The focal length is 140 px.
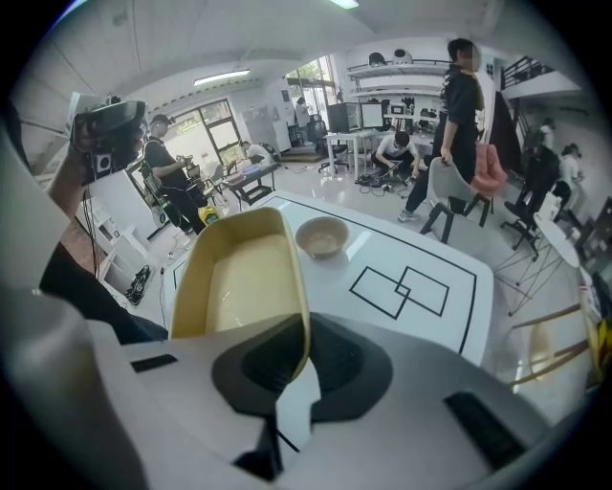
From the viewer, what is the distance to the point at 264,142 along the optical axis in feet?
13.137

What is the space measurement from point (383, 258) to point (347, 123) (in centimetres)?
241.7

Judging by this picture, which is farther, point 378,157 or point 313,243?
point 378,157

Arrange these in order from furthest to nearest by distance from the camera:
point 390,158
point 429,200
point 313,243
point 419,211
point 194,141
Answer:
point 194,141 → point 390,158 → point 419,211 → point 429,200 → point 313,243

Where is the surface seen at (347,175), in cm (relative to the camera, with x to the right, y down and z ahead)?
(79.7, -126.6, 251.8)

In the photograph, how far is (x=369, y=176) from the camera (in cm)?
211.2

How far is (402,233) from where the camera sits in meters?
0.318

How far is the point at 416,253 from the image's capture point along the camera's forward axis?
10.72 inches

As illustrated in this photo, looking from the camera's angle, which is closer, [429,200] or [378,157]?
[429,200]

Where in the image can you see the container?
(244, 282)

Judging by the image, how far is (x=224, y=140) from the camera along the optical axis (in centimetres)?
368.0

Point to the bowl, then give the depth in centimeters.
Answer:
(321, 237), 35.9 centimeters

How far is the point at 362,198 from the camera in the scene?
1890 mm

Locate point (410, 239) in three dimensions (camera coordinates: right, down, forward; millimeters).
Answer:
(251, -7, 299)

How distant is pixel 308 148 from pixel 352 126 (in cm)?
260.6

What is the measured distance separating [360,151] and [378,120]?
62.9 centimetres

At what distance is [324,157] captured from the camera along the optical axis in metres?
3.580

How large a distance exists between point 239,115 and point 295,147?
2.171 metres

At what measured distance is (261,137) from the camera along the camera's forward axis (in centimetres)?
387.9
